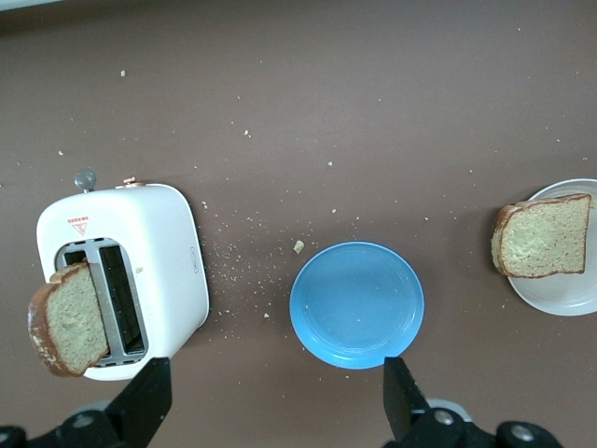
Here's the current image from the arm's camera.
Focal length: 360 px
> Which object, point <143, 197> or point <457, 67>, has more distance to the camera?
point <457, 67>
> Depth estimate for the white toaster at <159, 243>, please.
about 42.2 cm
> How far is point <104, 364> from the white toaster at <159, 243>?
about 15.5 cm
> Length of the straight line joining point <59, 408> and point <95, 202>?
about 45.0 cm
